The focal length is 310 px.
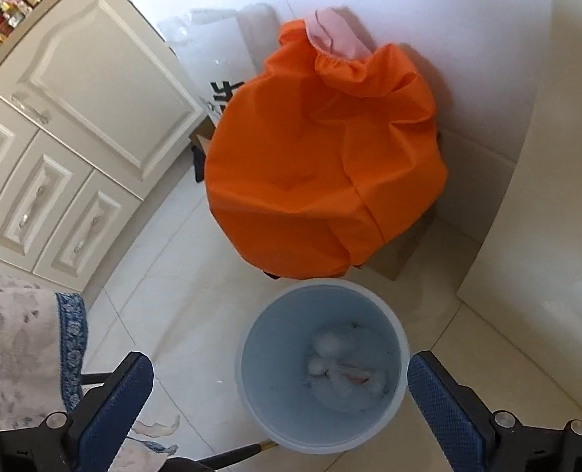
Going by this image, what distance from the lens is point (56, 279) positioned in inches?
31.79

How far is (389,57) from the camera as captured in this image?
31.6 cm

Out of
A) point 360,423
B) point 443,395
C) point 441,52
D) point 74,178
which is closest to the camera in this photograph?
point 443,395

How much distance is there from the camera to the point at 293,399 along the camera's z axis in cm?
50.7

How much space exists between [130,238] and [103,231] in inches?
4.47

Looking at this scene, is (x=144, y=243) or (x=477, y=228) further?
(x=144, y=243)

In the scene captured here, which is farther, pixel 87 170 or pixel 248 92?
pixel 87 170

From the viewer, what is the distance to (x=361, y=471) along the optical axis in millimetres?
506

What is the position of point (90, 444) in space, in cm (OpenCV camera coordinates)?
(-4.9, 5.0, 5.1)

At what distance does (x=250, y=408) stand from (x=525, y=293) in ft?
1.421

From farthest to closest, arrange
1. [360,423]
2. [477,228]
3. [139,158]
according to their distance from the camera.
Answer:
[139,158], [477,228], [360,423]

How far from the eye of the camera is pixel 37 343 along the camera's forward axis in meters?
0.229

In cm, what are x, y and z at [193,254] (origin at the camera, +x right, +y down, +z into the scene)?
(-29.1, 5.3, 89.0)

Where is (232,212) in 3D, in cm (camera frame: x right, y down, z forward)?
(-8.2, -3.4, 42.8)

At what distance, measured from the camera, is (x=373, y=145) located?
1.228 ft

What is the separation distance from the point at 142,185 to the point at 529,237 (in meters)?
1.014

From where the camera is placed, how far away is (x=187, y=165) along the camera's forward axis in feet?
3.393

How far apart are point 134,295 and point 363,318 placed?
75.2 centimetres

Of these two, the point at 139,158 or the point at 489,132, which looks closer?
the point at 489,132

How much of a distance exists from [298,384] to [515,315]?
0.431m

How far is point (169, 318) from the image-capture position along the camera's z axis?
0.832m

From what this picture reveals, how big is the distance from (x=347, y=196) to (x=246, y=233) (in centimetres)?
16.2

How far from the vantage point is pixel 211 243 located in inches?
34.75
